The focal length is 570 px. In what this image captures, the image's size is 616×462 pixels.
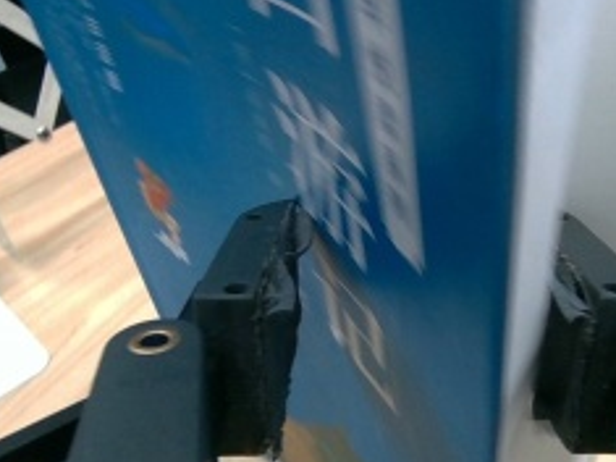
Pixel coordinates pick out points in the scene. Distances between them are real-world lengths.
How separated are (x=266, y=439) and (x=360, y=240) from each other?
39mm

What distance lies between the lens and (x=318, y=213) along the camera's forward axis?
0.104m

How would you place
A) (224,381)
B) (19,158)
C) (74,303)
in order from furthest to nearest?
(19,158), (74,303), (224,381)

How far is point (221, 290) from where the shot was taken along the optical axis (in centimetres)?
8.1

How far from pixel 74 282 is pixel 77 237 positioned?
50 mm

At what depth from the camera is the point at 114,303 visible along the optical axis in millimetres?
344

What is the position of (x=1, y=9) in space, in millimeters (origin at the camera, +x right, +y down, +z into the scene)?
(-188, -136, 378)

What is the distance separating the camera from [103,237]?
1.317ft

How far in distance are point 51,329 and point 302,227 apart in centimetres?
27.2

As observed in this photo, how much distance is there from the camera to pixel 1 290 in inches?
14.61

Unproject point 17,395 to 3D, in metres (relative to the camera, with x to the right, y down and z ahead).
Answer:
(-0.146, 0.083, 0.298)

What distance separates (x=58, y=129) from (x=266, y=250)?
20.75 inches

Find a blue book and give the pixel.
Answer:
[334, 171]

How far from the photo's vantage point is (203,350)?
0.075 metres

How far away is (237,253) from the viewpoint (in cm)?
9.2

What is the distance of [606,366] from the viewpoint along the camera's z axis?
73mm

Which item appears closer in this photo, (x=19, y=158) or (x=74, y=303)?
(x=74, y=303)
